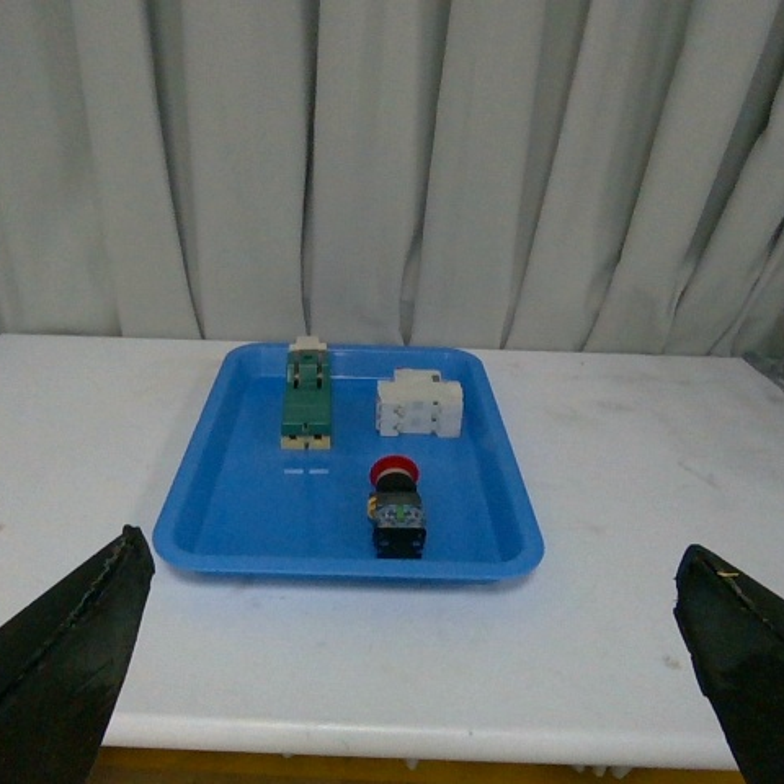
For the fingertips to be even with the blue tray at <255, 507>, the arm must advance 12.7 inches.
Laterally, the blue tray at <255, 507> lies away from the gripper tips by 3.0 inches left.
